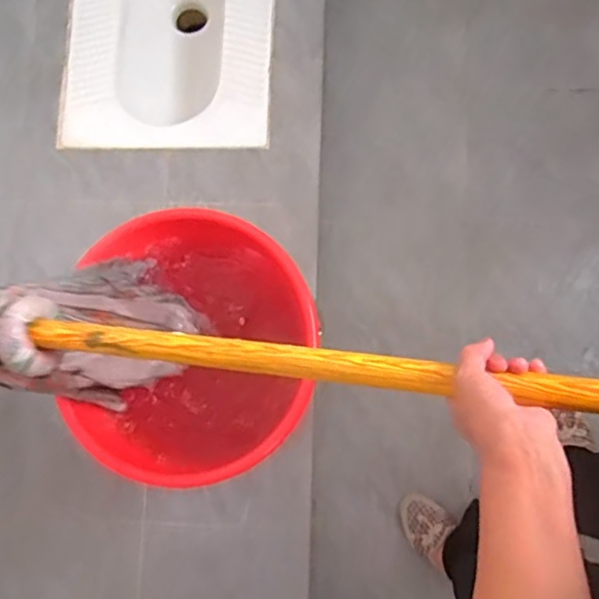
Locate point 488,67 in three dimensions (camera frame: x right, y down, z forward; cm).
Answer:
(42.9, -52.5, 142.7)

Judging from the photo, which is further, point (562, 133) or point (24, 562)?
point (562, 133)

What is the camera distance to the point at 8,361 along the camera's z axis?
1.967ft

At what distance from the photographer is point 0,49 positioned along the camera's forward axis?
131.8cm

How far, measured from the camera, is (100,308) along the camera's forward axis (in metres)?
0.764

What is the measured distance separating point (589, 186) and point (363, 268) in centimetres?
53.3

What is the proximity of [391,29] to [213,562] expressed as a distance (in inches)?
46.94

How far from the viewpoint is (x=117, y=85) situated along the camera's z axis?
1317mm

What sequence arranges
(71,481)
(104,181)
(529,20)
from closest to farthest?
1. (71,481)
2. (104,181)
3. (529,20)

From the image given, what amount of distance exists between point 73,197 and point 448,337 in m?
0.823

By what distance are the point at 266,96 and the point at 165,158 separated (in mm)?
242

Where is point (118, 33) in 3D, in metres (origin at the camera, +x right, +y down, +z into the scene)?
(-0.390, -0.574, 1.363)

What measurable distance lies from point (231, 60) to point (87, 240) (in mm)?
476

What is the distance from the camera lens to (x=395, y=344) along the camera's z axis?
1308mm

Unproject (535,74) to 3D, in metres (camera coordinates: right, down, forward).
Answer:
(0.532, -0.504, 1.416)

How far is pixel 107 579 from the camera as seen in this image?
3.639 feet

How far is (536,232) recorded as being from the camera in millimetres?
1330

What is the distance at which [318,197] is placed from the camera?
125.6cm

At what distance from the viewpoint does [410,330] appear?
4.300ft

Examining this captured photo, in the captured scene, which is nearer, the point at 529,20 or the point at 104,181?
the point at 104,181

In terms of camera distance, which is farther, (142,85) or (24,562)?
(142,85)

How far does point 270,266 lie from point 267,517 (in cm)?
51.1

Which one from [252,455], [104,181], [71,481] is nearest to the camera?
[252,455]
